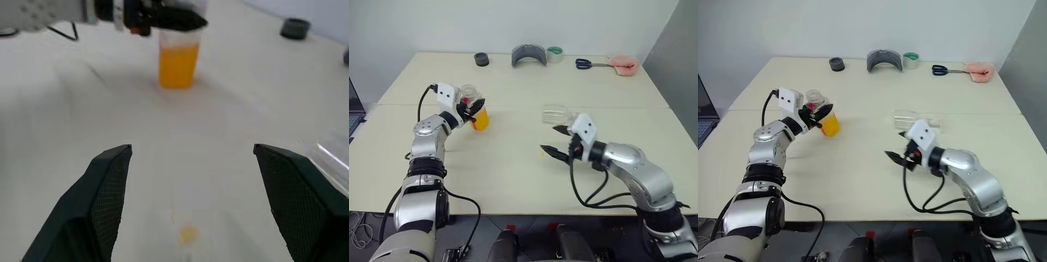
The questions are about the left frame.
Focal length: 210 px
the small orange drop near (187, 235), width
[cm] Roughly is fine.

2cm

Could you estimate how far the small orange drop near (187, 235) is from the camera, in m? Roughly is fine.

0.18m

